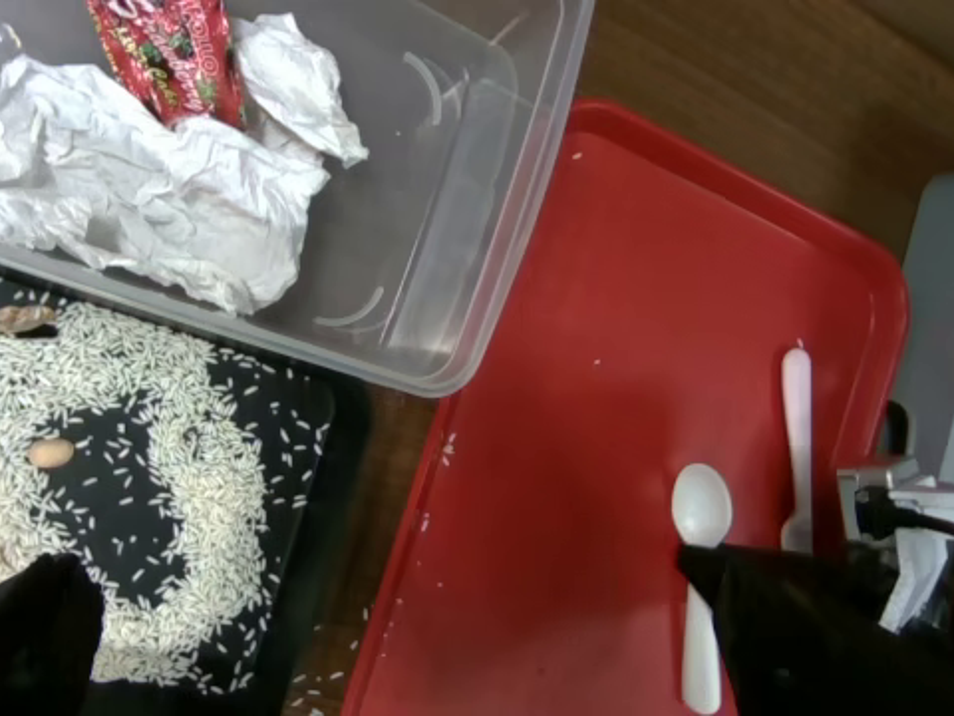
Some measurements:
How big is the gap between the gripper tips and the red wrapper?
10.4 in

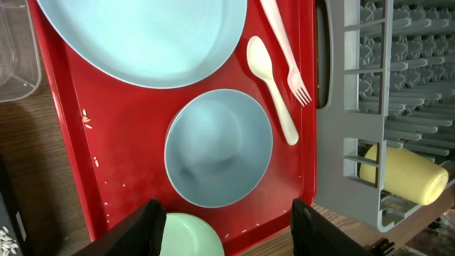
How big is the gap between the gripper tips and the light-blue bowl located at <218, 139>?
7.0 in

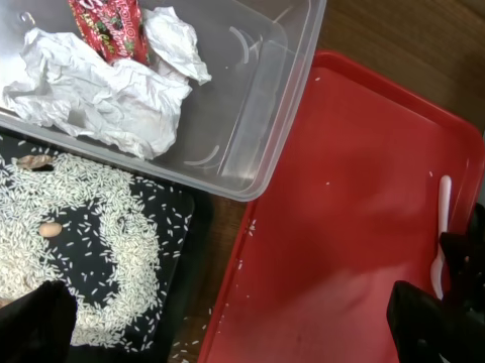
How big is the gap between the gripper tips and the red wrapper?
10.4 in

